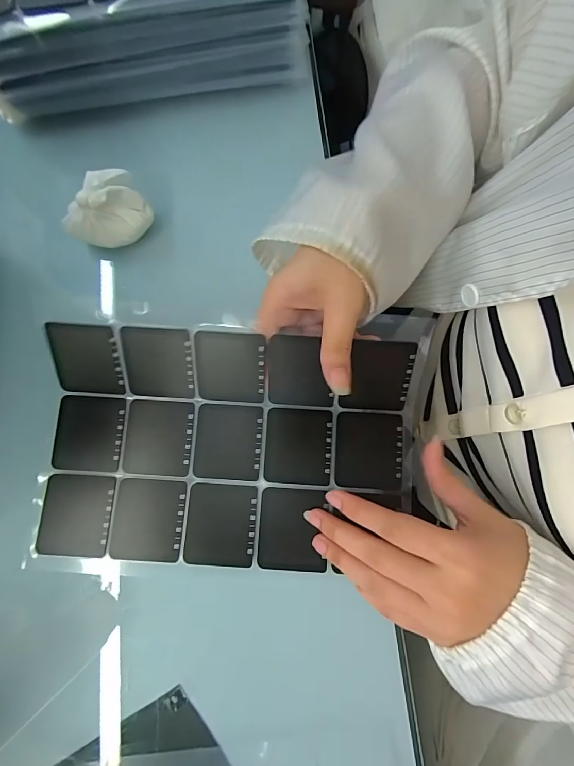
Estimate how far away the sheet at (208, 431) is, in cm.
25.1
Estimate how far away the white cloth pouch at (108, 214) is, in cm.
28.1
